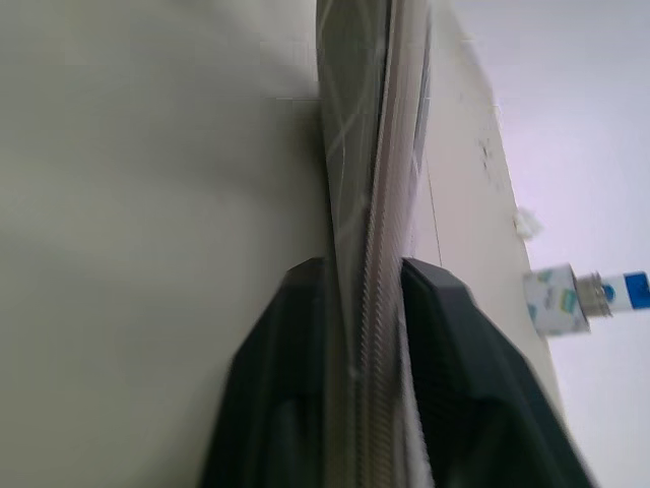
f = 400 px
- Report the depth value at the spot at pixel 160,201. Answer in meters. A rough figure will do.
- 0.10 m
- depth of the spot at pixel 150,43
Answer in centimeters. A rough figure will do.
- 11 cm
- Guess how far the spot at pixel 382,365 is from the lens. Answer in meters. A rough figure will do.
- 0.08 m
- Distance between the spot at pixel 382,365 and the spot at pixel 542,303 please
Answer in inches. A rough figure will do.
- 20 in
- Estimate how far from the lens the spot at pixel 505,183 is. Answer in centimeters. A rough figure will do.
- 63 cm
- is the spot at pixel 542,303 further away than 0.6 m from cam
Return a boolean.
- false
